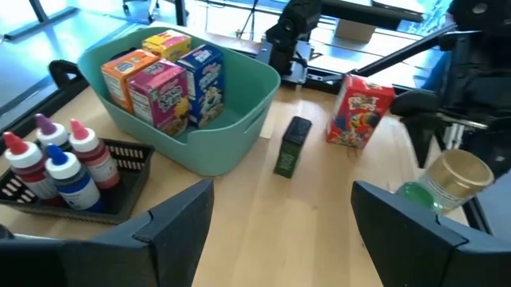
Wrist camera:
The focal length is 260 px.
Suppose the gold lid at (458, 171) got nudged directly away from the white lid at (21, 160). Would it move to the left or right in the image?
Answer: right
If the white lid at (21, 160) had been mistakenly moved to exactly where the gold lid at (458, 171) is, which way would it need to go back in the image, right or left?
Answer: left
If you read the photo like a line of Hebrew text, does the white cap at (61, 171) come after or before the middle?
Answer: after
